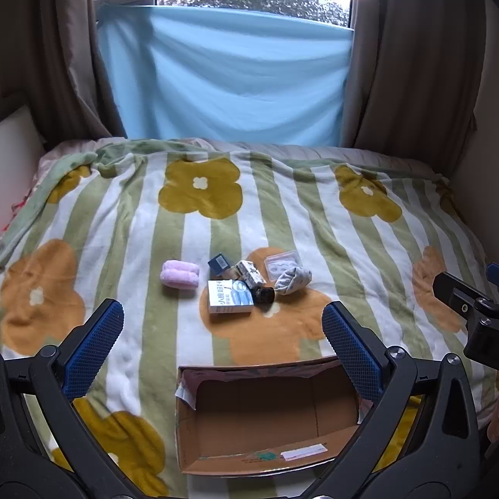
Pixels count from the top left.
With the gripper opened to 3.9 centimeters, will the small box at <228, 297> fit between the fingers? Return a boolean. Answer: False
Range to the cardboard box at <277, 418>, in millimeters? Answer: Around 310 millimeters.
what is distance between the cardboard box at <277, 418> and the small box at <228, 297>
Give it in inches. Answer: Around 10.0 inches.
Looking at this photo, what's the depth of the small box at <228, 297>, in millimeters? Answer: Around 447 millimeters.
